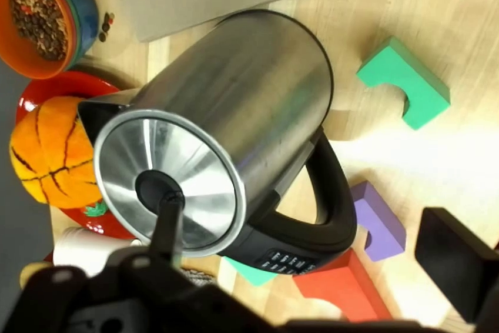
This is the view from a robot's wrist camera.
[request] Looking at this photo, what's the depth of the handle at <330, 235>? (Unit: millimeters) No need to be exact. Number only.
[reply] 334
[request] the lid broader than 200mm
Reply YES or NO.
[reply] NO
